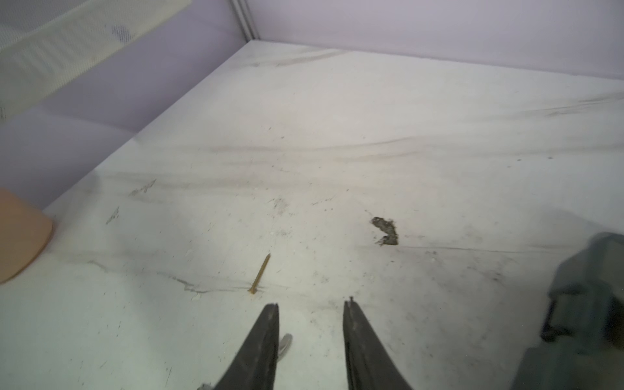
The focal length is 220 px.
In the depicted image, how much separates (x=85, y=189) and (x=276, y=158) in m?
0.38

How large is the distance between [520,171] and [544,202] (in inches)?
1.32

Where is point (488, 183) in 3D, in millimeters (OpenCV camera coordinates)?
(175, -4, 213)

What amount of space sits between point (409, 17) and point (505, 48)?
0.14 meters

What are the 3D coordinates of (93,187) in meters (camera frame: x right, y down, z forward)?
(-0.389, -0.001, 0.398)

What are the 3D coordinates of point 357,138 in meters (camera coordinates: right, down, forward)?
(0.066, -0.061, 0.290)

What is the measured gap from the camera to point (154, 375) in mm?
198

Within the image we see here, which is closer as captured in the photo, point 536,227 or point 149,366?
point 536,227

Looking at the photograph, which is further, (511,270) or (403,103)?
(403,103)

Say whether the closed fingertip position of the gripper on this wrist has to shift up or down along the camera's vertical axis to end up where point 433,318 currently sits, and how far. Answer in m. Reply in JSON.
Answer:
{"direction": "down", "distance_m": 0.043}

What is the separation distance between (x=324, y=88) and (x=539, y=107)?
27.3 cm

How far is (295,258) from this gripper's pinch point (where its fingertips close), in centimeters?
13.1

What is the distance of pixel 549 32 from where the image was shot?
26.8 cm

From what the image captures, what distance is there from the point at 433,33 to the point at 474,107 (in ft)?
0.52

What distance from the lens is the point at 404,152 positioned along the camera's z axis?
10.17 inches

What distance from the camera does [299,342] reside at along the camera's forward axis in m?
0.18

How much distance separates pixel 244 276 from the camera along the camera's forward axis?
22.8 centimetres

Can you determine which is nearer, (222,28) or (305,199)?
(305,199)

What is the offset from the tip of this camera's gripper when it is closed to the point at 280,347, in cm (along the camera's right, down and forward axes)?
(-2.2, 7.4, 9.0)

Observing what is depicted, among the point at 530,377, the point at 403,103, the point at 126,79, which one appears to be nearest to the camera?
the point at 530,377

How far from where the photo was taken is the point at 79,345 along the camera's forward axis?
0.23 metres

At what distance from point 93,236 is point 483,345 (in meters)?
0.47

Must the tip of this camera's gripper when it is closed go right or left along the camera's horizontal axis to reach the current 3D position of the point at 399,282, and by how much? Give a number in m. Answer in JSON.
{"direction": "right", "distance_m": 0.079}

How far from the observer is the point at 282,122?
0.35 m

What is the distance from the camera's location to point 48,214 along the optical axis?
1.276 feet

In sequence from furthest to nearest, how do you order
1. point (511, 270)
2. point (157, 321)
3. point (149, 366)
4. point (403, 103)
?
point (403, 103), point (157, 321), point (149, 366), point (511, 270)

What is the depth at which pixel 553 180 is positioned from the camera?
0.651ft
